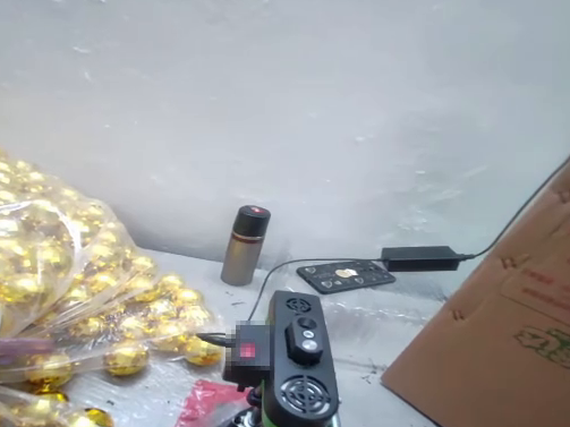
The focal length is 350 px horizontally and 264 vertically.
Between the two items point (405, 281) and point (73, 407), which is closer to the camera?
point (73, 407)

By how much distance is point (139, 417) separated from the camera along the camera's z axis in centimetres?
36.4

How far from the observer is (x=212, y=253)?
0.833 meters

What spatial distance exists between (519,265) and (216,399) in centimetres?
40.0

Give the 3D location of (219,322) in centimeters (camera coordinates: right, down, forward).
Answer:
(-9.8, 21.9, 50.8)

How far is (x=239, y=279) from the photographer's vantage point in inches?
26.87

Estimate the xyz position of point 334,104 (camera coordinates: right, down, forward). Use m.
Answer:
(0.081, -0.240, 0.657)

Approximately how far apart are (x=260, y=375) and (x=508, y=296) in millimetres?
293

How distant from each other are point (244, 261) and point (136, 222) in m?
0.331

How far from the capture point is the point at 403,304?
53.8 centimetres

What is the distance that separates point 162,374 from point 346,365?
28.1cm

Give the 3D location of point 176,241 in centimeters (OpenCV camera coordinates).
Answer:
(-26.4, 9.1, 83.3)

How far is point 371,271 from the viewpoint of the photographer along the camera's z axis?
0.596 meters

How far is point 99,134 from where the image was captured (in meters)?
0.696

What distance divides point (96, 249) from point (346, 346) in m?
0.452

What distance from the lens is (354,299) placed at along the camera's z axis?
0.515 m

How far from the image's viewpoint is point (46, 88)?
0.658m

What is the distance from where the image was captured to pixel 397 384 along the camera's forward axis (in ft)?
1.588

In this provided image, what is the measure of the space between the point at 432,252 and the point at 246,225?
0.339m
